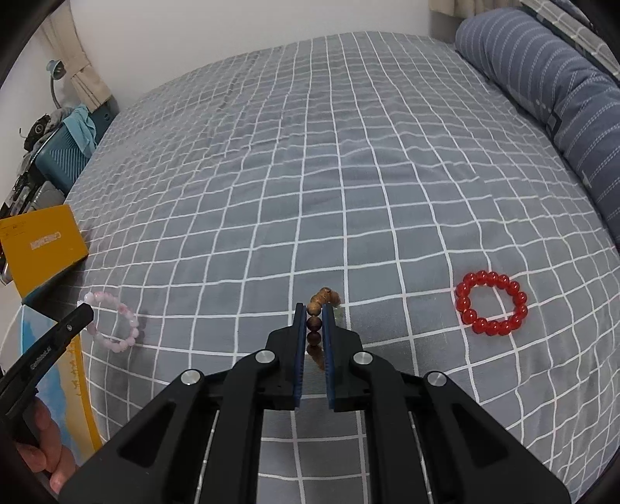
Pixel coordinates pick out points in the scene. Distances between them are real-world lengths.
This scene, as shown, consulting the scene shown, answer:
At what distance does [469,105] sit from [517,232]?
353 mm

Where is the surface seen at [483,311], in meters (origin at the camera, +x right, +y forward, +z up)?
(0.150, 0.171, -0.052)

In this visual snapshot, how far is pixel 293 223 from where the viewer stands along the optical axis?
25.9 cm

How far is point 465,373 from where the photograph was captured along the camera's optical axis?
0.487 ft

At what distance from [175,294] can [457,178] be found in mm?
374

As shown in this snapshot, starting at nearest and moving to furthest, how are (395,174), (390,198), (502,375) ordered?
(502,375) < (390,198) < (395,174)

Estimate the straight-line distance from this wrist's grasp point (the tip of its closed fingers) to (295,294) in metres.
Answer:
0.084

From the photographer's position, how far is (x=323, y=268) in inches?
8.68

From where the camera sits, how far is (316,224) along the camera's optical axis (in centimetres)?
25.3

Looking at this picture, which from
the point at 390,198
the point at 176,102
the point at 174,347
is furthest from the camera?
the point at 176,102

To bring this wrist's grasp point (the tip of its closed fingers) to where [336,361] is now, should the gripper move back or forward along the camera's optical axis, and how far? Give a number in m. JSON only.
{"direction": "back", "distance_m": 0.057}

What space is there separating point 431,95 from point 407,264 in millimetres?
432

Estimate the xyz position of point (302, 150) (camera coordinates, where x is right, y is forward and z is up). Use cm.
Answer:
(-2.1, 33.4, 15.3)

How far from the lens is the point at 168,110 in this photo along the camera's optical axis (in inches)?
22.37

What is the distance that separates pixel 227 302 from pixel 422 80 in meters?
0.627

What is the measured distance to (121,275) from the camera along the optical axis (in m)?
0.259

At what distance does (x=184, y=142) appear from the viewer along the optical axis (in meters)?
0.435

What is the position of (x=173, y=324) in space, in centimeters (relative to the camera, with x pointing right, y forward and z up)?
(-15.1, 21.1, -7.6)

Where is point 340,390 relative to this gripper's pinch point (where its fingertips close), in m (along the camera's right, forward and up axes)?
(0.006, -0.067, -0.004)

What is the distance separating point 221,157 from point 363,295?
33.0 centimetres

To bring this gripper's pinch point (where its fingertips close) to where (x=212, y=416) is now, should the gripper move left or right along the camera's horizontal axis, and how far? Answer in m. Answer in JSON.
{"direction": "left", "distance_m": 0.033}

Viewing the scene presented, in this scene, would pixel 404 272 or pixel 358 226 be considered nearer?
pixel 404 272

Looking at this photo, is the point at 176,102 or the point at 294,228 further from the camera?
the point at 176,102

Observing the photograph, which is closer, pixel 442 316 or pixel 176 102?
pixel 442 316

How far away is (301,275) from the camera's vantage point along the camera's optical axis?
0.220 m

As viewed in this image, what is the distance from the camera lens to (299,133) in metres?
0.364

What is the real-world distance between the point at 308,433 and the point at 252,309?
0.119 m
